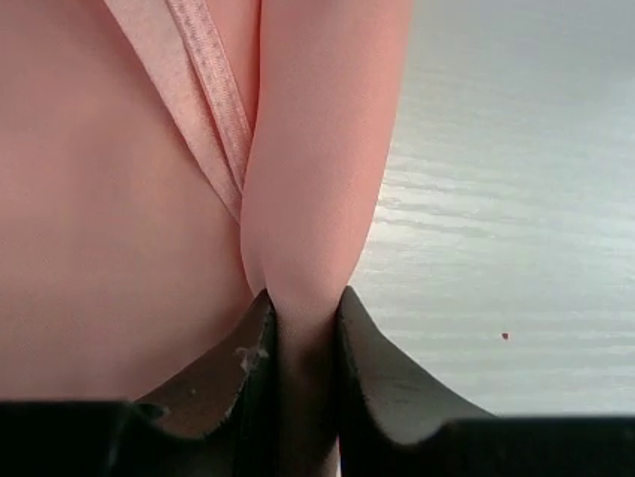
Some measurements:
| farther target (the spot at (477, 257), the napkin @ (18, 166)) | the spot at (477, 257) |
| the spot at (610, 260) minus the spot at (230, 423) depth | 113 millimeters |
| farthest of the spot at (47, 48) and the spot at (419, 62) | the spot at (419, 62) |
| the spot at (118, 133) depth from viewpoint | 146 millimeters |
| distance between the spot at (419, 62) and the napkin @ (18, 166) | 113 millimeters |
| the spot at (378, 41) range from camera | 143 millimeters |
